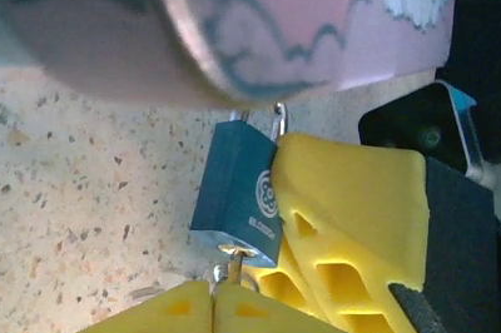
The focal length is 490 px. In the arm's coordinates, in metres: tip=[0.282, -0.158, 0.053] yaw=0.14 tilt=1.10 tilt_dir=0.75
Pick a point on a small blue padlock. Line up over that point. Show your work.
Small blue padlock: pixel (237, 188)
Going straight down, the gripper lands at: (46, 282)
Error right in the image ≈ 0.011 m
Error up in the image ≈ 0.024 m
Image right, in the arm's axes = (cos(yaw), sin(yaw)) = (cos(0.14), sin(0.14)) = (0.990, 0.140)
Image up, in the arm's axes = (-sin(yaw), cos(yaw)) = (-0.140, 0.990)
Move = error right × image right + error up × image up = 0.011 × (0.990, 0.140) + 0.024 × (-0.140, 0.990) = (0.008, 0.025) m
New position = tip + move = (0.282, -0.158) + (0.008, 0.025) = (0.290, -0.133) m
Length of the move = √(0.008² + 0.025²) = 0.026 m
Lined up already (within 0.02 m)? 0.026 ≥ 0.02, so no
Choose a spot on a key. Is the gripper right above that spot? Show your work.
Key: pixel (238, 264)
Going straight down, the gripper lands at: (46, 282)
Error right in the image ≈ 0.015 m
Error up in the image ≈ 0.007 m
Image right, in the arm's axes = (cos(yaw), sin(yaw)) = (cos(0.14), sin(0.14)) = (0.990, 0.140)
Image up, in the arm's axes = (-sin(yaw), cos(yaw)) = (-0.140, 0.990)
Move = error right × image right + error up × image up = 0.015 × (0.990, 0.140) + 0.007 × (-0.140, 0.990) = (0.014, 0.009) m
New position = tip + move = (0.282, -0.158) + (0.014, 0.009) = (0.296, -0.149) m
Length of the move = √(0.014² + 0.009²) = 0.017 m
Lined up (within 0.02 m)? 0.017 < 0.02, so yes
